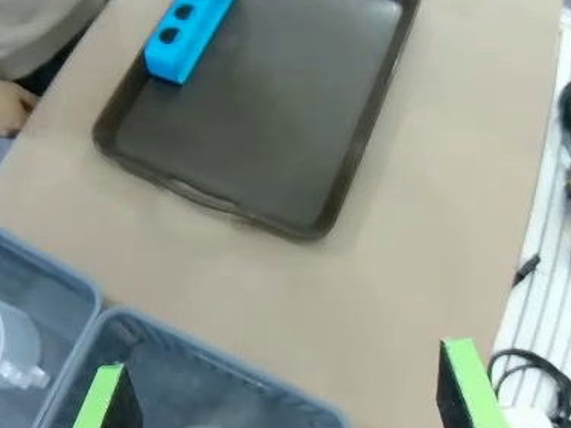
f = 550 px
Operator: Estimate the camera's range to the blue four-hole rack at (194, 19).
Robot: About 60.5 centimetres.
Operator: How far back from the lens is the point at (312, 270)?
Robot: Somewhere near 58.5 centimetres.
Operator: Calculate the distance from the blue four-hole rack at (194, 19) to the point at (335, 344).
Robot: Roughly 39.5 centimetres.
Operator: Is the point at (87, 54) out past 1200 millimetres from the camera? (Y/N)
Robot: N.
